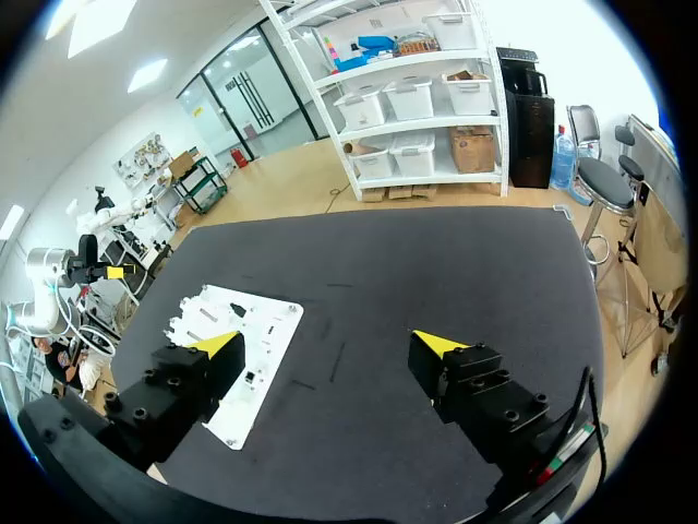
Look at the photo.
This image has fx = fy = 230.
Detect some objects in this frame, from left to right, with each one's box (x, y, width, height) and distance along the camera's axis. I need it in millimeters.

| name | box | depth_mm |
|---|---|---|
| white plastic board | [166, 285, 137, 165] | 349 |
| cardboard box | [168, 152, 26, 28] | 2565 |
| white plastic storage bin | [334, 85, 51, 46] | 1148 |
| white metal shelf | [338, 107, 164, 35] | 1013 |
| white plastic storage bin | [349, 135, 49, 45] | 1439 |
| white metal shelf | [358, 151, 144, 38] | 1317 |
| cardboard box | [362, 188, 23, 14] | 1617 |
| white plastic storage bin | [384, 76, 50, 44] | 1008 |
| cardboard box | [388, 186, 24, 14] | 1551 |
| white plastic storage bin | [389, 130, 46, 47] | 1256 |
| cardboard box | [412, 184, 25, 16] | 1407 |
| white plastic storage bin | [442, 74, 51, 42] | 847 |
| cardboard box | [449, 126, 46, 48] | 1092 |

